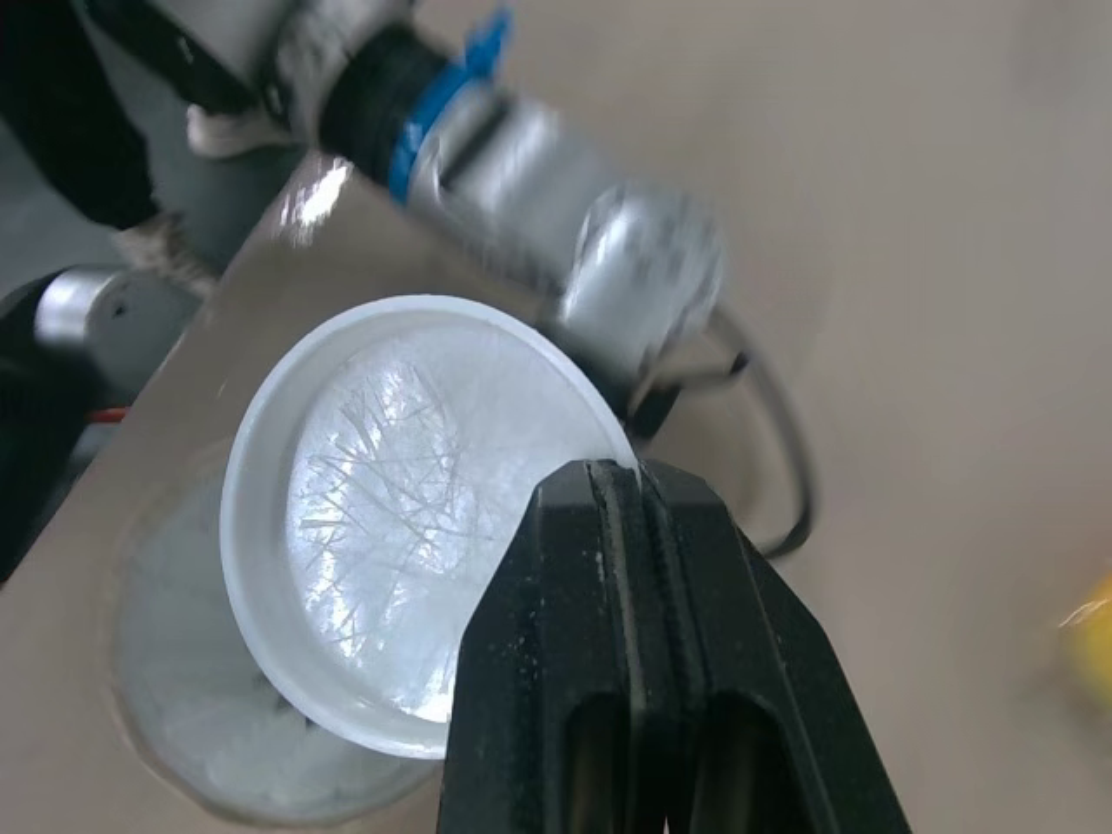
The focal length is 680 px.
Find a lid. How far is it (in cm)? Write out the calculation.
Position in the image: (400, 503)
Edges: (275, 686), (519, 321)
Span in pixels = sqrt((519 - 275)^2 + (686 - 321)^2) = 439 px
Real span: about 7.2 cm
Depth = focal length * real span / span in pixels = 680 * 7.2 / 439 = 11.2 cm
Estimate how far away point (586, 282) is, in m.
0.213
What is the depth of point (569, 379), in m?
0.110
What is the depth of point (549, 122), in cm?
22.9
